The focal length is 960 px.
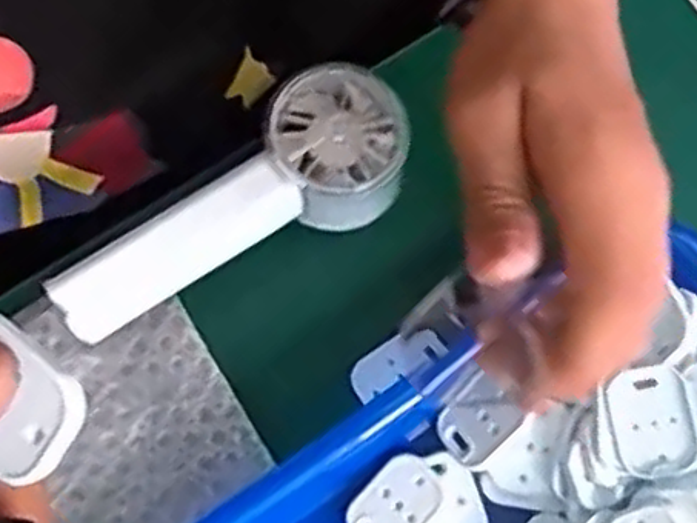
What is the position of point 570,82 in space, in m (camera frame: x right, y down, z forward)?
(0.068, -0.055, 0.288)

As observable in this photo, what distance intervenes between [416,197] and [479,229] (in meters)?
0.197

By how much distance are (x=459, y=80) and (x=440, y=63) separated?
0.177 metres

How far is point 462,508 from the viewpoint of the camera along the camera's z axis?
38.3 centimetres

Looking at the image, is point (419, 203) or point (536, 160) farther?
point (419, 203)

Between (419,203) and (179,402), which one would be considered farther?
(419,203)

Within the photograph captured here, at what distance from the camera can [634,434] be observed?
360 mm

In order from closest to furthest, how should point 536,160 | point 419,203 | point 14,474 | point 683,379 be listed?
point 14,474
point 536,160
point 683,379
point 419,203

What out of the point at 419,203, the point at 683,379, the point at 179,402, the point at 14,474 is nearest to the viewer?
the point at 14,474

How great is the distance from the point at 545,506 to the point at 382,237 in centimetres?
16.0

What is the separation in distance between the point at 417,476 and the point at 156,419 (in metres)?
0.111

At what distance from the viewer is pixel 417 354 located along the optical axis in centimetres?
41.1

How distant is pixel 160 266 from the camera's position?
0.390 meters

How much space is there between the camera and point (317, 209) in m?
0.393

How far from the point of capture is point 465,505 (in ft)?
1.258

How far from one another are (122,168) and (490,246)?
0.683ft

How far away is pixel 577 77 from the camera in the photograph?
0.952 ft

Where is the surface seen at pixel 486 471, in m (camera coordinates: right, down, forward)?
(0.055, 0.083, 0.382)

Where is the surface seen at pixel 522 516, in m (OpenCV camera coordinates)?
(0.070, 0.101, 0.383)

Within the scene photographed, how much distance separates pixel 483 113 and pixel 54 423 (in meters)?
0.151

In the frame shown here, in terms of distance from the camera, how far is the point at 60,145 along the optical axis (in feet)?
1.384

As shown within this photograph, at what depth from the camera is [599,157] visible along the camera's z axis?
0.900ft

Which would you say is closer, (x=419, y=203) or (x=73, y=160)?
(x=73, y=160)
